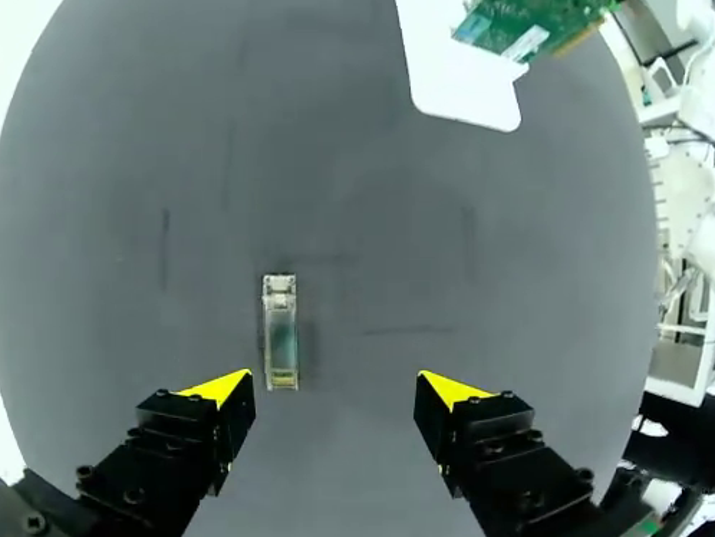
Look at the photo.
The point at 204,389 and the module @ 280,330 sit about 0.05 m from each other.
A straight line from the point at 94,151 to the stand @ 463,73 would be 0.23 m long.
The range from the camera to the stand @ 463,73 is 0.16 m.
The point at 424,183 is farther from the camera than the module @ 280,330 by 0.02 m.
